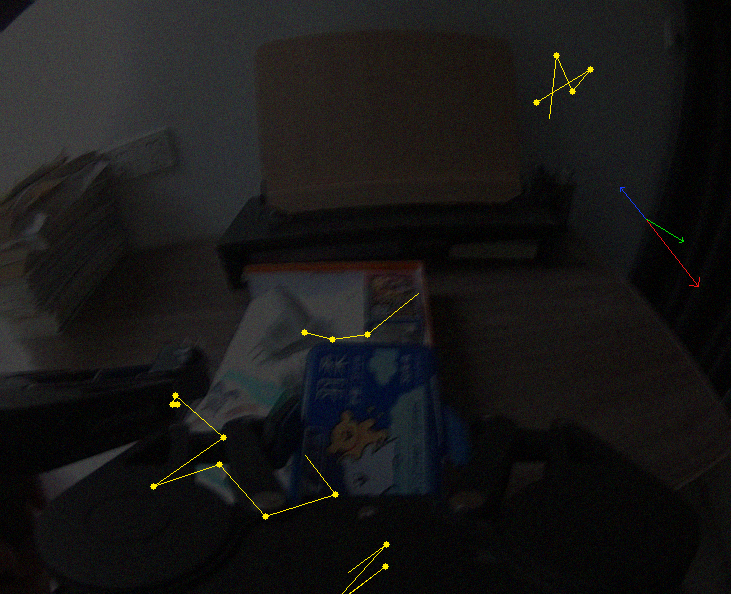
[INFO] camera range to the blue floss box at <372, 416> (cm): 12.1
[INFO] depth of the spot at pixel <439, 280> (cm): 46.6
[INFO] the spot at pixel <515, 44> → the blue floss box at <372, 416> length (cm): 67.4
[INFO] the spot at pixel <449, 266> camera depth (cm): 49.4
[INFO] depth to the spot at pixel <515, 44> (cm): 42.6
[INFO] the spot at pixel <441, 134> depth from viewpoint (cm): 43.6
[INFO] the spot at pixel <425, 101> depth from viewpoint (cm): 41.4
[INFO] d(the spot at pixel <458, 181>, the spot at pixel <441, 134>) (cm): 7.5
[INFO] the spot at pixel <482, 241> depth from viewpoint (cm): 47.3
